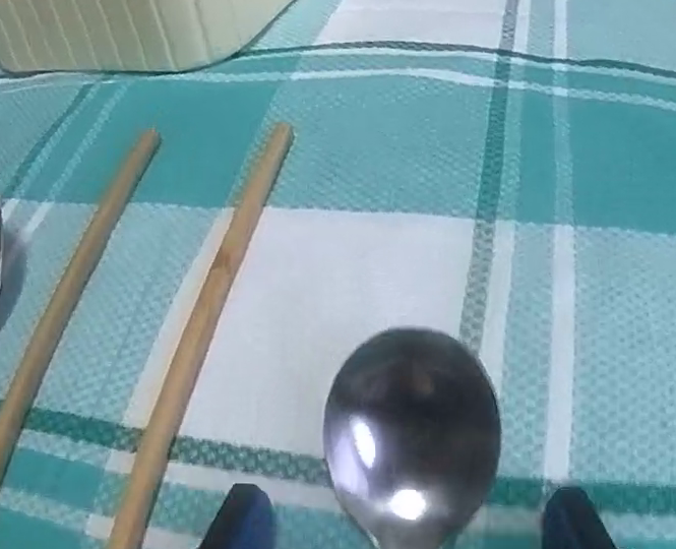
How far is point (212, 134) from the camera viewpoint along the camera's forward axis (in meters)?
0.21

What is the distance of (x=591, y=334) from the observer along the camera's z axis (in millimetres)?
140

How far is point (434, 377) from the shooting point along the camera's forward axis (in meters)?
0.11

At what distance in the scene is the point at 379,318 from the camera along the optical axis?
152 millimetres

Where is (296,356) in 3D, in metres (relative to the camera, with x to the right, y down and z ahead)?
(-0.010, 0.019, 0.148)

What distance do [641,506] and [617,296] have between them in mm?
56

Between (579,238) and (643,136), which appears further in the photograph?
(643,136)

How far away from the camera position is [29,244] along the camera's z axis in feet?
0.62

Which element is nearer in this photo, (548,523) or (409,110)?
(548,523)

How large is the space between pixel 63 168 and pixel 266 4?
0.11m

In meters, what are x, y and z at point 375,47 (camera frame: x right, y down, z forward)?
(0.013, -0.091, 0.238)

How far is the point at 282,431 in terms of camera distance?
0.14 meters

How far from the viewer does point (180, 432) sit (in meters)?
0.14

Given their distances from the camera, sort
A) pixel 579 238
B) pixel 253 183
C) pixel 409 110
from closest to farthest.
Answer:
pixel 579 238, pixel 253 183, pixel 409 110

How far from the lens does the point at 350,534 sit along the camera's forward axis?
118mm

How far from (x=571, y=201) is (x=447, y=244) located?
40mm

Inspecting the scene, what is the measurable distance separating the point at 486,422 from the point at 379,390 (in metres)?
0.02

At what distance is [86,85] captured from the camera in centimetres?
24.9

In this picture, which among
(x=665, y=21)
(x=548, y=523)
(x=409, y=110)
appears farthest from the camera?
(x=665, y=21)

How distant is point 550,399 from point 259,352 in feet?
0.23

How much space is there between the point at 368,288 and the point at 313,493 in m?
0.06

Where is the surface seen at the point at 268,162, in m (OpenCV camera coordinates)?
(-0.022, -0.035, 0.192)

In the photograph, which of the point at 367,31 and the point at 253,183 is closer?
the point at 253,183
